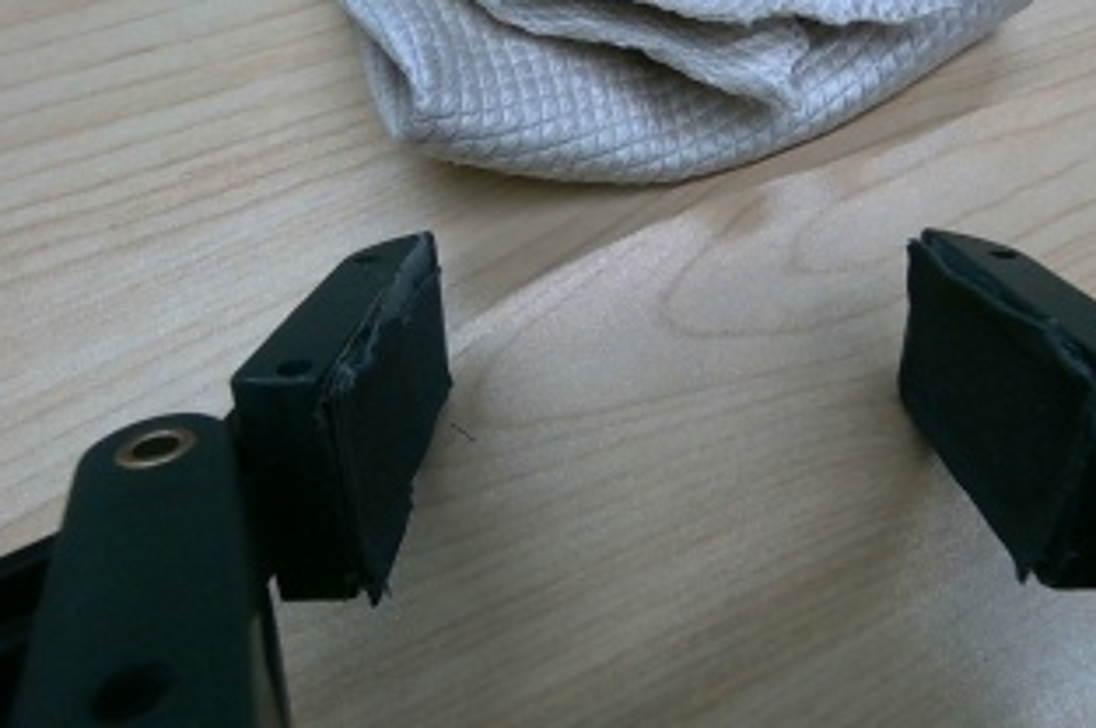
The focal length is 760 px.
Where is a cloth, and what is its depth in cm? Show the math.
Position in the image: (674, 29)
Edge pixels: (365, 35), (985, 35)
Size in pixels = 985 - 365 = 620 px
Physical size: about 9.8 cm
Depth = focal length * physical size / size in pixels = 760 * 9.8 / 620 = 12.0 cm
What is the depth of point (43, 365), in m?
0.105
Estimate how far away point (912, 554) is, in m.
0.095
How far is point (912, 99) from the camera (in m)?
0.127
